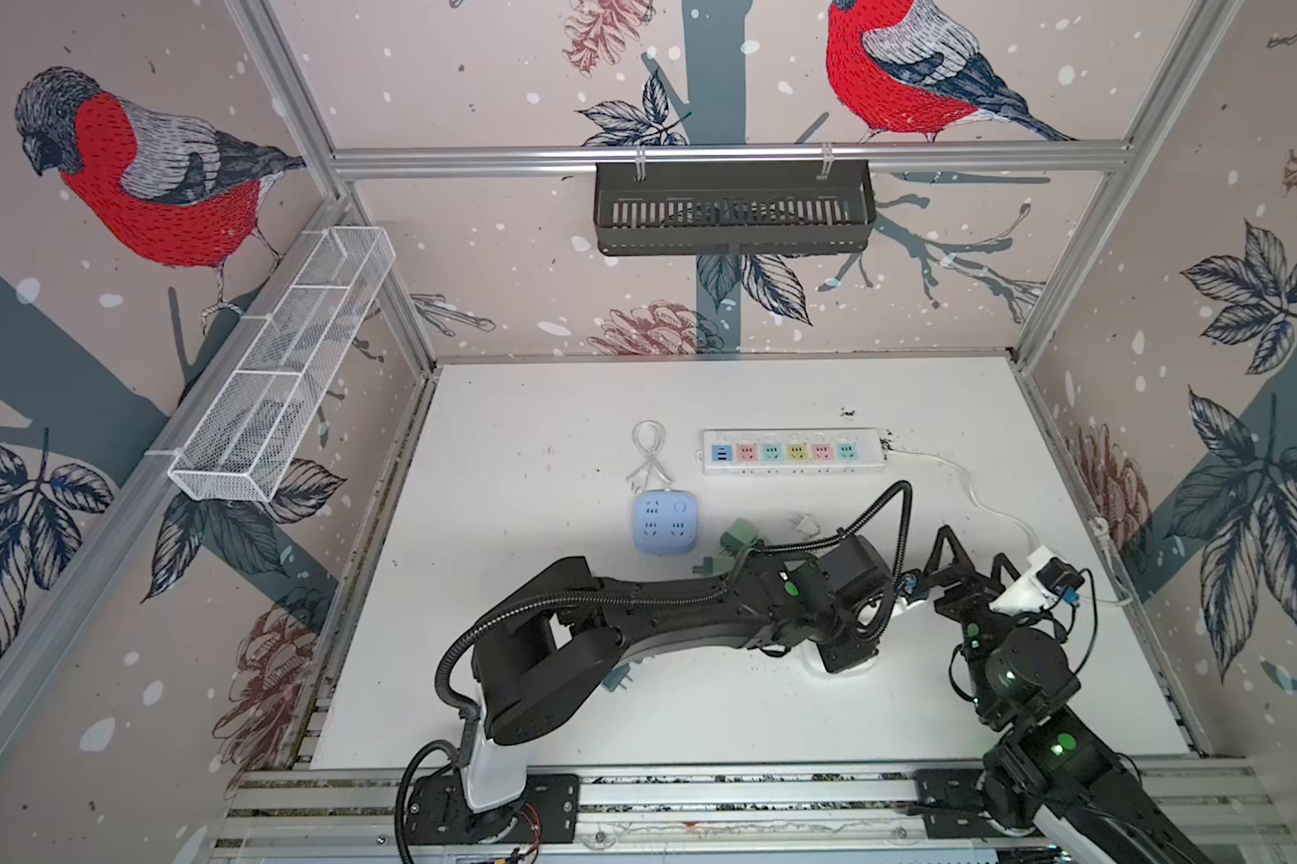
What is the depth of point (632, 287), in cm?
115.6
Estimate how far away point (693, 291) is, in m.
1.16
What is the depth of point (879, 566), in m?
0.65
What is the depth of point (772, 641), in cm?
60.7
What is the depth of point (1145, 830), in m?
0.55
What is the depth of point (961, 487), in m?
1.04
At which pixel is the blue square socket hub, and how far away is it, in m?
(664, 520), 0.982 m
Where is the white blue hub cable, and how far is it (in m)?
(648, 435), 1.113 m
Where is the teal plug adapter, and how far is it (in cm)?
(612, 682), 82.8 cm
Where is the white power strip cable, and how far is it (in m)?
(988, 510), 1.010 m
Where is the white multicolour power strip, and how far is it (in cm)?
(724, 451), 105.4 cm
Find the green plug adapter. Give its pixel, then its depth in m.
(742, 532), 0.984 m
